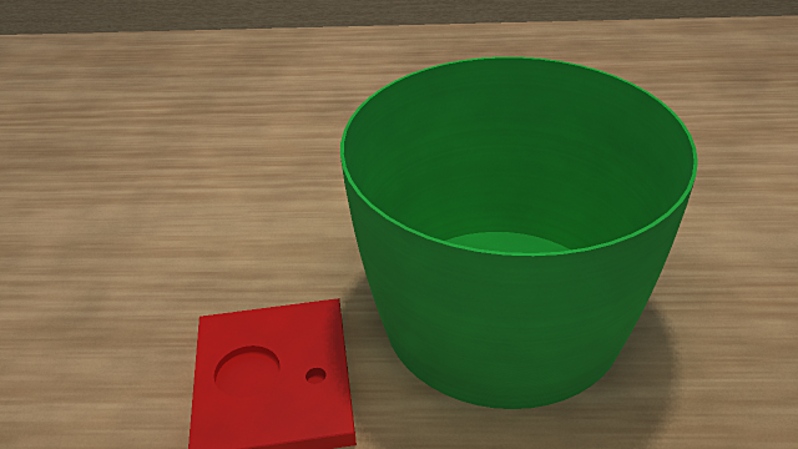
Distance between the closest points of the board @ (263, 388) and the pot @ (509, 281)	0.019 m
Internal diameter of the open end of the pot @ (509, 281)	0.147 m
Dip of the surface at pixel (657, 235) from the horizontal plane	88°
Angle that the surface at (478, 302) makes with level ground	86°
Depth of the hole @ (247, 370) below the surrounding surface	0.004 m
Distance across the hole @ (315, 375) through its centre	0.010 m
